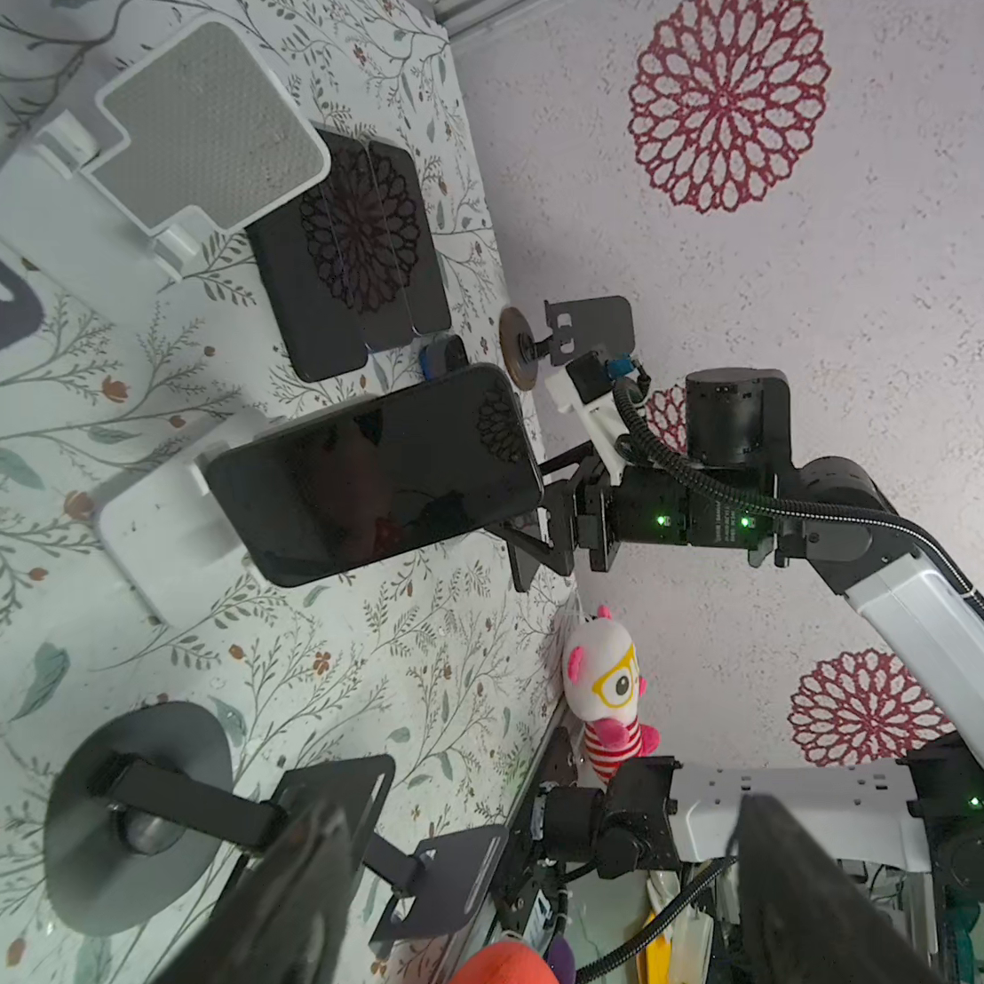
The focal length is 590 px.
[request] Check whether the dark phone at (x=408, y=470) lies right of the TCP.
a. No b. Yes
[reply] a
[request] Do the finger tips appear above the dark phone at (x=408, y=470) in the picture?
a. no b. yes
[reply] a
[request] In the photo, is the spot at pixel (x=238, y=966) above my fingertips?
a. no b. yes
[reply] a
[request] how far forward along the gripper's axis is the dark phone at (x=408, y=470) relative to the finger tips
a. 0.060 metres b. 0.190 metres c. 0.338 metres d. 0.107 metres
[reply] b
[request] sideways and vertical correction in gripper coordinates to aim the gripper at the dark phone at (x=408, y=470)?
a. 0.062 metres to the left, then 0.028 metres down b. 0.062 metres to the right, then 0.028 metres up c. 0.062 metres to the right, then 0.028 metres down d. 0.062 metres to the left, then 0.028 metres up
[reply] a
